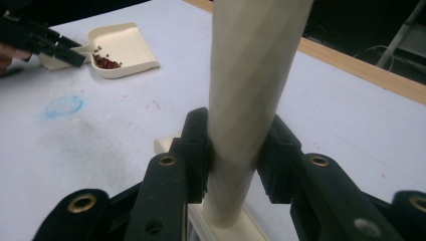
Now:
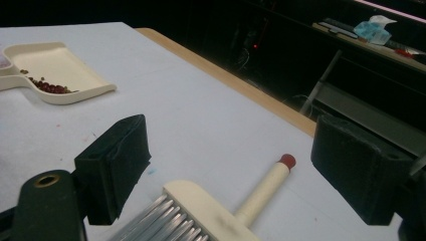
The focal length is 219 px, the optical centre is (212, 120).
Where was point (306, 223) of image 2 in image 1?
[371, 179]
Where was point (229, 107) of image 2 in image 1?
hidden
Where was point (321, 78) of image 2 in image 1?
[406, 21]
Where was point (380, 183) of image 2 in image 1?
on the gripper
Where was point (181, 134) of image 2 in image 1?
hidden
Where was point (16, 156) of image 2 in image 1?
[99, 122]
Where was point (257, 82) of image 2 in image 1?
[320, 39]
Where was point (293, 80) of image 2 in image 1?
[367, 29]
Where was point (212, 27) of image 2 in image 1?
out of view
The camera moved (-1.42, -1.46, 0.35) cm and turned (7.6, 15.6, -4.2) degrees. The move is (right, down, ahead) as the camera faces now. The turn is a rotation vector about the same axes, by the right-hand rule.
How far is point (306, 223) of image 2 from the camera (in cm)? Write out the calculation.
In image 1: (371, 179)
Lens distortion: small
Without the rotation = (371, 179) rotated by (-7.6, -15.6, 4.2) degrees = (293, 209)
Shift in y = 209 - 223 = -14 px
Pixels from centre = 209 - 120 = 89 px
Depth = (focal length × move down - pixels from centre × move ahead) / shift = (219 × (-1.46) - 89 × 0.35) / (-14) = (-319.74 - 31.15) / (-14) = -350.89 / (-14) = 25.1 cm
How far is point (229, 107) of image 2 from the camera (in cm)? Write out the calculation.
In image 1: hidden, so can't triangulate
Estimated depth ≈ 41.5 cm
